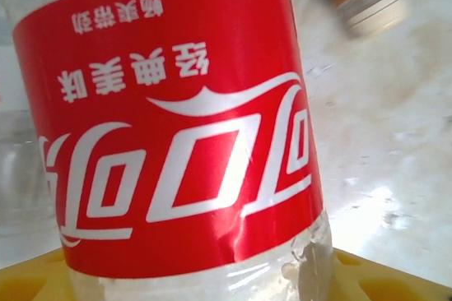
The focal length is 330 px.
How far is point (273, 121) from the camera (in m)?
0.064
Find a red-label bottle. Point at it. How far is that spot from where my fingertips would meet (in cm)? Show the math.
Where the fingertips would meet: at (202, 262), depth ≈ 9.4 cm
Red-label bottle: at (172, 125), depth ≈ 5.8 cm
Forward = object depth − fingertip depth = 5.8 − 9.4 = -3.6 cm
Right of the fingertips ≈ -0.6 cm
Down from the fingertips ≈ -3.8 cm
Straight-line distance = √(forward² + right² + down²) = √((-3.6)² + (-0.6)² + (-3.8)²) = 5.3 cm
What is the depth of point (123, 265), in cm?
6.0
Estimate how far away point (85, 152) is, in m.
0.061
